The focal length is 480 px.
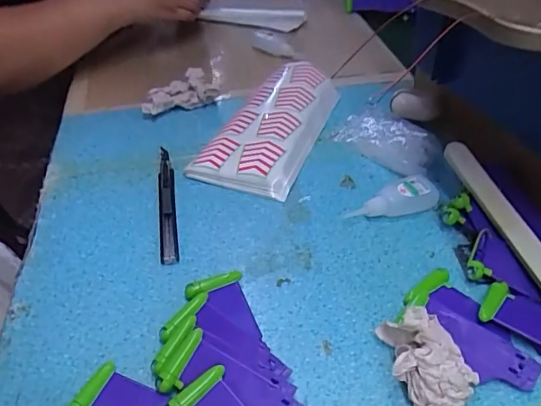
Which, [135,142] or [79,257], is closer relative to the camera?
[79,257]

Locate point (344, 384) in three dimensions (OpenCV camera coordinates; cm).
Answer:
(4.8, 11.9, 31.6)

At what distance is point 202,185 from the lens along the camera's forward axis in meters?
0.465

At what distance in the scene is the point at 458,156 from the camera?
1.430 ft

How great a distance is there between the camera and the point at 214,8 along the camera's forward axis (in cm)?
76.0

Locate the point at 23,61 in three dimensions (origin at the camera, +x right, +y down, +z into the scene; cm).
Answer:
(-33.4, -19.1, 65.5)

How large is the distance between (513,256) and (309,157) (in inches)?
8.35

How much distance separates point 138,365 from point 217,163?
8.39 inches

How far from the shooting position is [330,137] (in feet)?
1.725

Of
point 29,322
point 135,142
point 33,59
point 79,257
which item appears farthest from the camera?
point 33,59

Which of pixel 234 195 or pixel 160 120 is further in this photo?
pixel 160 120

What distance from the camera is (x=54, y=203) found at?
0.446 m

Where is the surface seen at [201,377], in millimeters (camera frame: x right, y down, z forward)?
(-43, 108, 300)

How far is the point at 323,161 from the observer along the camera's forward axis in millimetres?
497

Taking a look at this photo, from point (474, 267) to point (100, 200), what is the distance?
327mm

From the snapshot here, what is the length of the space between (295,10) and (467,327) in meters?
0.544

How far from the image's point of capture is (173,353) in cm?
31.6

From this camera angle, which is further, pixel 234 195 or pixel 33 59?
pixel 33 59

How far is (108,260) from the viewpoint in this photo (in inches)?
15.62

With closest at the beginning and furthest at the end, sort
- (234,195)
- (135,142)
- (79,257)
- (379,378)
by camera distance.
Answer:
1. (379,378)
2. (79,257)
3. (234,195)
4. (135,142)

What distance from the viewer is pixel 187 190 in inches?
18.17

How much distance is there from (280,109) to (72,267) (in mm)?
262

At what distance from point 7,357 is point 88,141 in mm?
262
